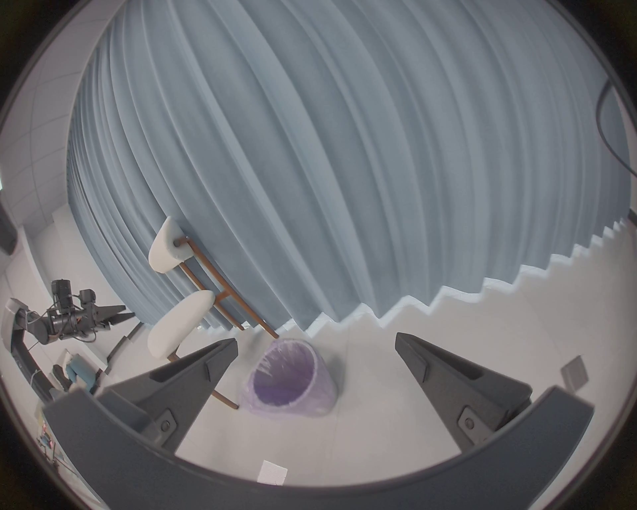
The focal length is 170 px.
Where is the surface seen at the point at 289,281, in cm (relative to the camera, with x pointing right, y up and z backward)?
(-12.2, -11.0, -74.0)

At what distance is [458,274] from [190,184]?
1.140 m

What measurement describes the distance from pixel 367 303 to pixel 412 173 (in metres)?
0.570

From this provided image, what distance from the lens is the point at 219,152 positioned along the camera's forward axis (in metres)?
0.502

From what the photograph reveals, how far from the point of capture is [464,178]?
36.9 cm

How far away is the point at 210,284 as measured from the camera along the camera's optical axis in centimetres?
88.5

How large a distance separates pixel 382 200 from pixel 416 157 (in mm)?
180

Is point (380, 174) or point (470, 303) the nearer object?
point (380, 174)

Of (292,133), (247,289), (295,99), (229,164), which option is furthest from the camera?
(247,289)

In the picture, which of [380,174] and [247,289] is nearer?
[380,174]

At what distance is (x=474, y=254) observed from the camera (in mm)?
474

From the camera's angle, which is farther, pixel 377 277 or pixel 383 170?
pixel 377 277

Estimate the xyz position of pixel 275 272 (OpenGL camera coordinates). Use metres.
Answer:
(-0.173, -0.070, -0.697)

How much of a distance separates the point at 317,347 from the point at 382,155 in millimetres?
805

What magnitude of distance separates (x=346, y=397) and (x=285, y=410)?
26.7 centimetres

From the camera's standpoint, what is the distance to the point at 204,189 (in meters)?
0.615

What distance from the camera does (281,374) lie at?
0.504 m

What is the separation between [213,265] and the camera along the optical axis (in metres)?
0.711

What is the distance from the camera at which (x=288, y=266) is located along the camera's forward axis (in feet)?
2.391

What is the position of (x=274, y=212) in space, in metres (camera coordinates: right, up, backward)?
(-0.134, 0.136, -0.520)

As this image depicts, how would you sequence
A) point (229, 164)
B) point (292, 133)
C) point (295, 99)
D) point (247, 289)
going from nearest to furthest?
1. point (295, 99)
2. point (292, 133)
3. point (229, 164)
4. point (247, 289)

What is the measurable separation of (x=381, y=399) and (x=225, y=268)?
0.807 m

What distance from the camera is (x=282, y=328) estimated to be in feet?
3.046
